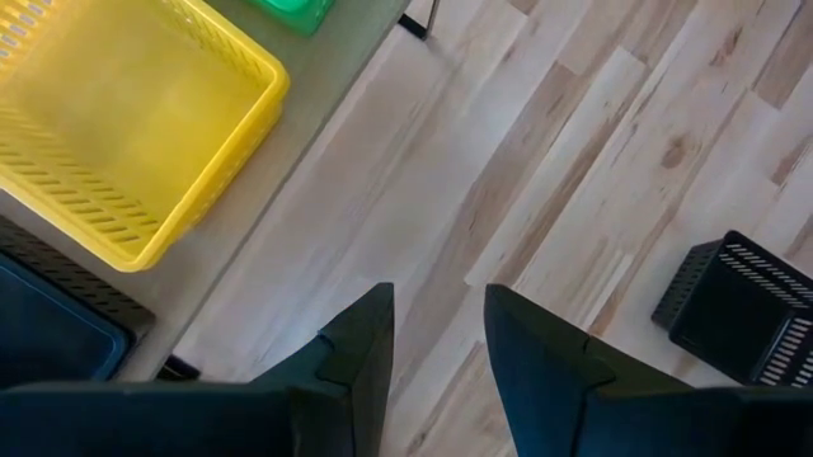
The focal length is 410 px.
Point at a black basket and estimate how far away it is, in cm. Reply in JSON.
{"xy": [734, 306], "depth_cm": 41.5}
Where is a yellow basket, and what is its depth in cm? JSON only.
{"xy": [142, 88], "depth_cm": 23.8}
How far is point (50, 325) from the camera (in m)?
0.181
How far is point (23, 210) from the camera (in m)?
0.229
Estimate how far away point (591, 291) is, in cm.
40.8
